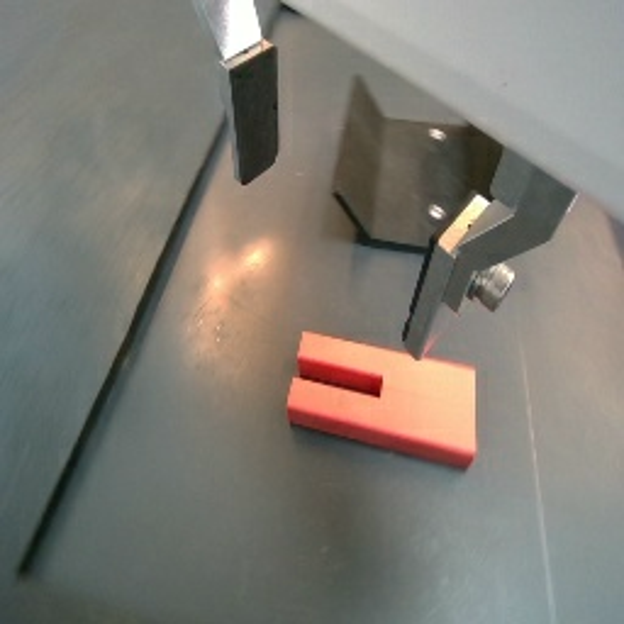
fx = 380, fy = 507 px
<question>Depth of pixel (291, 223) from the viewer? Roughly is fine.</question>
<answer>~30cm</answer>
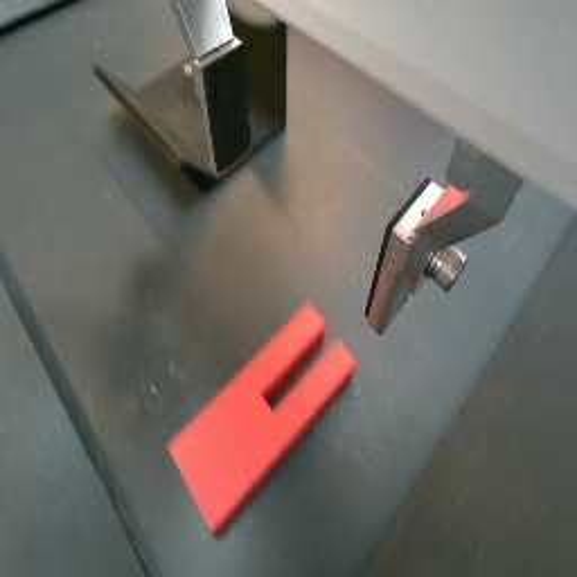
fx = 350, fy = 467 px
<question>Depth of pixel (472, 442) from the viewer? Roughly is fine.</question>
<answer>~18cm</answer>
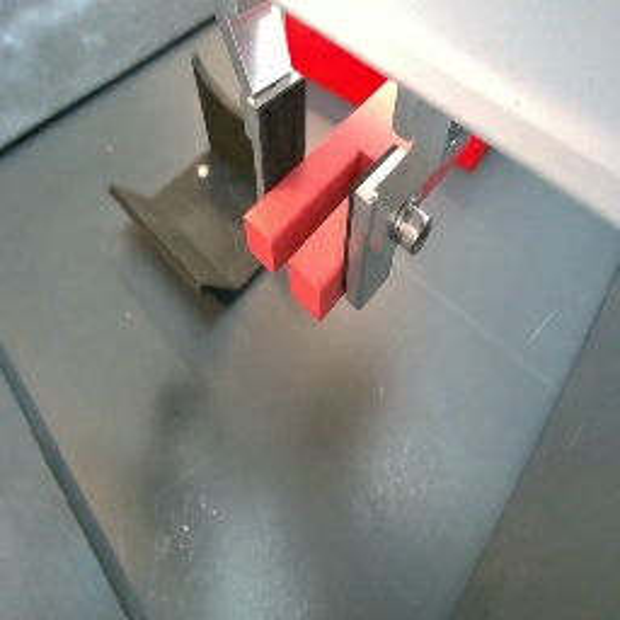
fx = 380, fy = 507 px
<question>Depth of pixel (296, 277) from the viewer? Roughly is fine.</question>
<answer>~13cm</answer>
